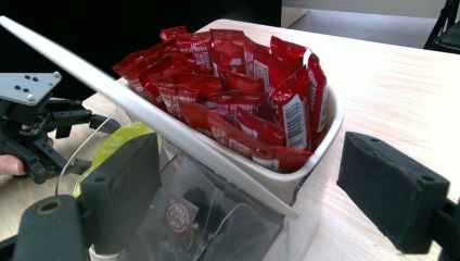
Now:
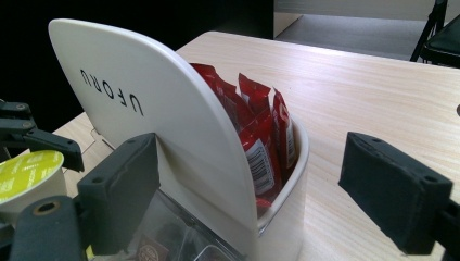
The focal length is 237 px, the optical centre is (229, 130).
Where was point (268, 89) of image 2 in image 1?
[304, 49]
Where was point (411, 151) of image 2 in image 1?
[428, 135]
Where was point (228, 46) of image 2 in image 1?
hidden
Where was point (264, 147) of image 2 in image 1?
[301, 104]
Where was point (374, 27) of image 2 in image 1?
[382, 24]
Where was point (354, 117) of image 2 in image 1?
[369, 102]
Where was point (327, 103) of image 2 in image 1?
[341, 89]
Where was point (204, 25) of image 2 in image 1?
[212, 14]
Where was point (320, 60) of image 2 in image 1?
[334, 47]
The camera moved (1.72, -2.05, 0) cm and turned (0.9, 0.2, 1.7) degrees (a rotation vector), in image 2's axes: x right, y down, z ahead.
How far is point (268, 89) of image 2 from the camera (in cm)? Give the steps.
Match in image 1: (304, 49)
Lens distortion: small
With the camera's turn undone = (304, 49) rotated by (-0.9, -0.2, -1.7) degrees = (300, 51)
Disparity in y = 51 - 89 = -38 px
Pixels from centre = 51 - 130 = -79 px
Depth = (focal length × move down - pixels from centre × move ahead) / disparity = (237 × (-2.05) - (-79) × 0) / (-38) = (-485.85 - 0) / (-38) = -485.85 / (-38) = 12.8 cm
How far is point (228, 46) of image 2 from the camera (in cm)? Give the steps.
Match in image 1: hidden, so can't triangulate
Depth ≈ 53.1 cm
